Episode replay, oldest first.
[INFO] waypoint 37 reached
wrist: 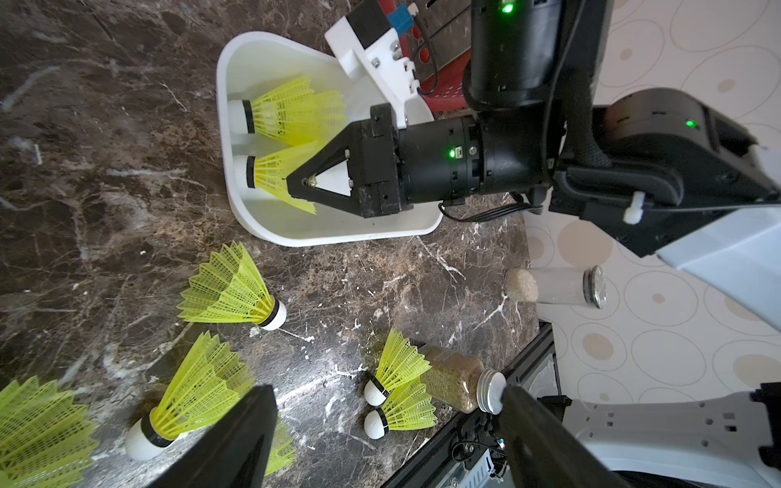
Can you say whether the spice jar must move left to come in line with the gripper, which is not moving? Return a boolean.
True
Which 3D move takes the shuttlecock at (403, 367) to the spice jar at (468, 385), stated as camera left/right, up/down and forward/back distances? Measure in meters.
0.074 m to the right, 0.019 m down, 0.001 m back
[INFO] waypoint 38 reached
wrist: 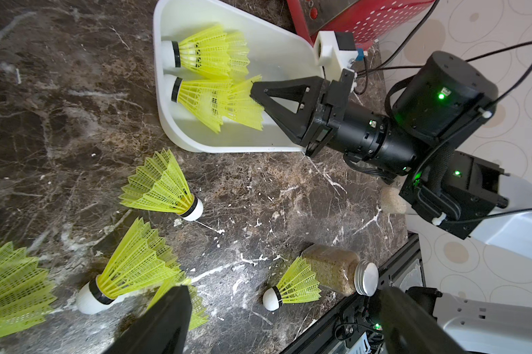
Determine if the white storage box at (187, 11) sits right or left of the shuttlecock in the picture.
Left
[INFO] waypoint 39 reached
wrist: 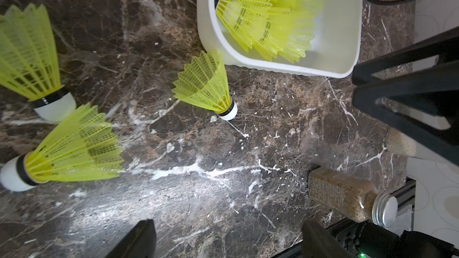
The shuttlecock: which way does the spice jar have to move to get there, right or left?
Left
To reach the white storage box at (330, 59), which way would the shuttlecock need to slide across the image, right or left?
Right
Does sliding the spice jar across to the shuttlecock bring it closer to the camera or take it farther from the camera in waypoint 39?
Closer
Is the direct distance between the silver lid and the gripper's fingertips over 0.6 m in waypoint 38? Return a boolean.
False
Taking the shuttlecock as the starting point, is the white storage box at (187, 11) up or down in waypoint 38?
Up
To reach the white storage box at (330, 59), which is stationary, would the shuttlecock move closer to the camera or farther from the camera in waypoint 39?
Farther
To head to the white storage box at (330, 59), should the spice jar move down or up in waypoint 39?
Up
